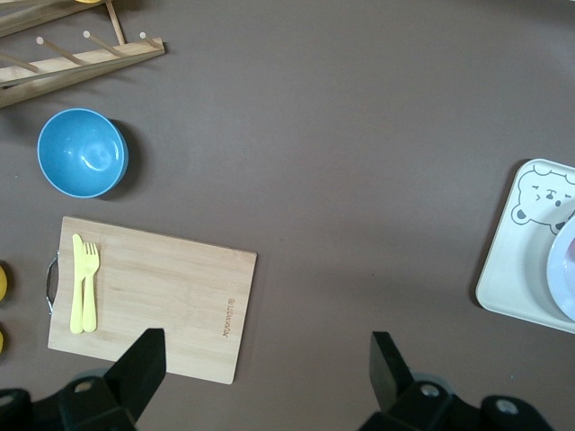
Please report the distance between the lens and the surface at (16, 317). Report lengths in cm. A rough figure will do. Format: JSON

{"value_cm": 61}

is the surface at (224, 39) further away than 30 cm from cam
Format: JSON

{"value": true}

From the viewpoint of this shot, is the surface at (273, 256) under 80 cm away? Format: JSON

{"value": true}

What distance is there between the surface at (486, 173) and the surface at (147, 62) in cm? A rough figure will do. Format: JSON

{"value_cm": 59}

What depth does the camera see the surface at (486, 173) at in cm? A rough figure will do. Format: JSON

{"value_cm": 58}

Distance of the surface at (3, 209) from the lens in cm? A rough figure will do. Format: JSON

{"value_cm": 59}

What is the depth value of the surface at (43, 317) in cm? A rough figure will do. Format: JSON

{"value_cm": 61}

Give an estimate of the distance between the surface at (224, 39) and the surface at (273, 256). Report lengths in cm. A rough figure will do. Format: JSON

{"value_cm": 36}

